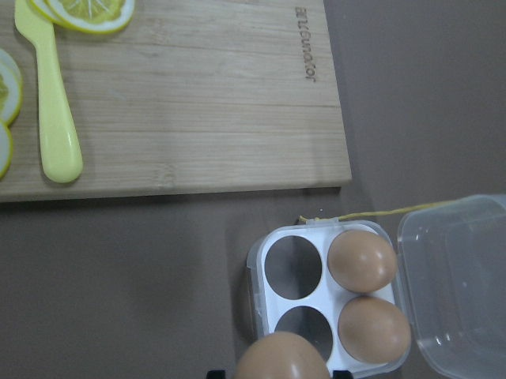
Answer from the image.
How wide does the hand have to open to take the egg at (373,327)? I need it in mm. The egg at (373,327): about 41 millimeters.
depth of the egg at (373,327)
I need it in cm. The camera is 21.0 centimeters from the egg at (373,327).
